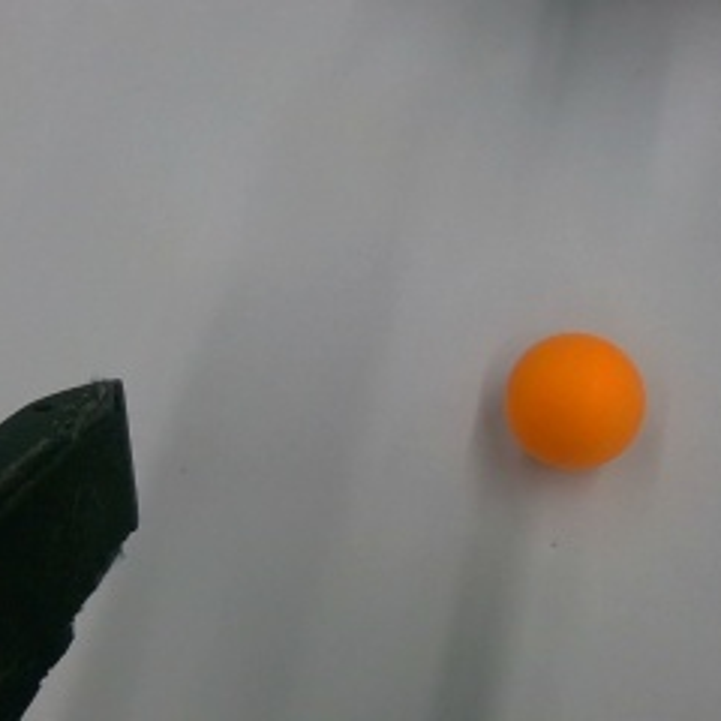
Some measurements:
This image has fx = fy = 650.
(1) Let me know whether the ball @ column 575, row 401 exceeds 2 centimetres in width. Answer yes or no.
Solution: yes
